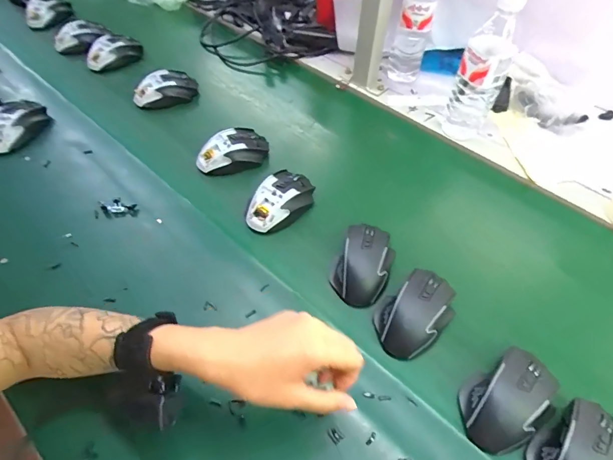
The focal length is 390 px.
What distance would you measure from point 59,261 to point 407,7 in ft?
2.217

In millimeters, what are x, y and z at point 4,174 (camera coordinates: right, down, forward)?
(-463, -86, 597)

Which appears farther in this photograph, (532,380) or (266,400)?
(532,380)

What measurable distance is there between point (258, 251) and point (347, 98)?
398 millimetres

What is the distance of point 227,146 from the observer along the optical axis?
2.007ft

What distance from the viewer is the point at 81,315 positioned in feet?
1.191

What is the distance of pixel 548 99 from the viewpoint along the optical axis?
693 millimetres

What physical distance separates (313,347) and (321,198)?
1.352ft

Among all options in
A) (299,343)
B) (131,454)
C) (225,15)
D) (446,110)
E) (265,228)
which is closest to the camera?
(299,343)

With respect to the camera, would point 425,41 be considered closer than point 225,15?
Yes

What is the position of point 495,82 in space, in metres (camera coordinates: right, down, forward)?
(0.287, -0.223, 0.590)

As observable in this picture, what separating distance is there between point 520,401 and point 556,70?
0.680 meters

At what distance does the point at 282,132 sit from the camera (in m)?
0.689

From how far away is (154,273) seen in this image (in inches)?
20.40

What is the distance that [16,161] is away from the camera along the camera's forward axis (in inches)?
24.21

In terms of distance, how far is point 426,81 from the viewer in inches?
31.34

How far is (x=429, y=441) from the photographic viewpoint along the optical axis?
0.390 metres

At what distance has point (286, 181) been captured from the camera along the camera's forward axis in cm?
56.9

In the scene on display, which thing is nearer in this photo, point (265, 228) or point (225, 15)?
point (265, 228)

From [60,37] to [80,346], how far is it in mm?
752

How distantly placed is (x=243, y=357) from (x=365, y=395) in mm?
172

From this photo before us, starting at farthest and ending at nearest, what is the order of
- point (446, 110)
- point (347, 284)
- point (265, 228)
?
point (446, 110) → point (265, 228) → point (347, 284)

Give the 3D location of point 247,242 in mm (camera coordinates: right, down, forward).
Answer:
(-84, 17, 551)
